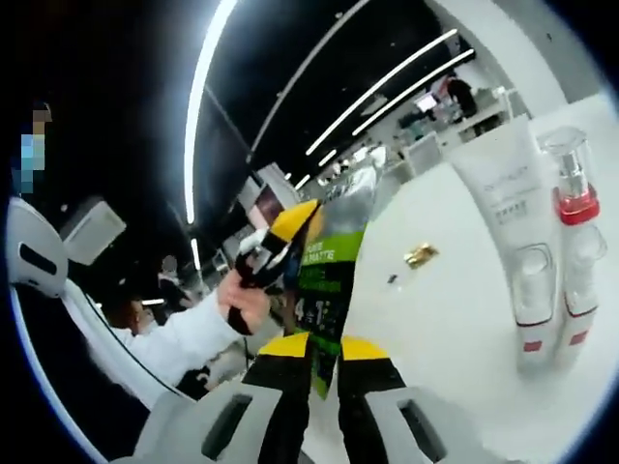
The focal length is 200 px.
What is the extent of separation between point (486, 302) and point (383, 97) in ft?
16.121

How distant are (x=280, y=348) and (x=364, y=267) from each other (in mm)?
467

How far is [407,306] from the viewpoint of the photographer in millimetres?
292

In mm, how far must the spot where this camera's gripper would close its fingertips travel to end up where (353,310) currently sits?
284

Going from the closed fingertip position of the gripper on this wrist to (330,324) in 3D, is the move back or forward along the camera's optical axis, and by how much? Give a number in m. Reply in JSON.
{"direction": "back", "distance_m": 0.024}

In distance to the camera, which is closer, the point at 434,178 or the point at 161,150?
the point at 434,178

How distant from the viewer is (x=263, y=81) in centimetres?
211.8

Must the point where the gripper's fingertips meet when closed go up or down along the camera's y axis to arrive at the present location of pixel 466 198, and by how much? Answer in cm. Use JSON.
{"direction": "up", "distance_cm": 16.6}

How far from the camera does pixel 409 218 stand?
0.602 meters

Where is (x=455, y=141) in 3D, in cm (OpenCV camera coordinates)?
(145.1, -109.1, 169.3)

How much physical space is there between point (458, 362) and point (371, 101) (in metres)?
4.976

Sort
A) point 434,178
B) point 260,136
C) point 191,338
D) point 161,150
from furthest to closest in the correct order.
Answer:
1. point 260,136
2. point 161,150
3. point 434,178
4. point 191,338

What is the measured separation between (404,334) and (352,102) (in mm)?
4883

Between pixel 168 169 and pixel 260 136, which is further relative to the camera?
pixel 260 136

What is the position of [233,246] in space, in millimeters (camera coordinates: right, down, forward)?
(-2239, 117, 4848)

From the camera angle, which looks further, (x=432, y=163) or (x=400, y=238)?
(x=432, y=163)

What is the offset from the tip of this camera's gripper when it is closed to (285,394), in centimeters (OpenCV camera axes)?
(-2.4, -0.1, -7.1)

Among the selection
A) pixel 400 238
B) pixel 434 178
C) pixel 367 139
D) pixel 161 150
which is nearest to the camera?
pixel 400 238

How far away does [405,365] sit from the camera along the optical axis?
0.198m

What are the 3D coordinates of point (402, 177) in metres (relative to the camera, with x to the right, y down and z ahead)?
(1.055, -0.837, 2.441)

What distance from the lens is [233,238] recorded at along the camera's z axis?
4.896 meters

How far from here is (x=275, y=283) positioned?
0.219 m

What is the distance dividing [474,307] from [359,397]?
22.2 centimetres

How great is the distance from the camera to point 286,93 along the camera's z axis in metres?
2.538

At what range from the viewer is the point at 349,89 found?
338.4cm

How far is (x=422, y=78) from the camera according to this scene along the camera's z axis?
2.906 metres

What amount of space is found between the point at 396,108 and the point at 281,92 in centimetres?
264.9
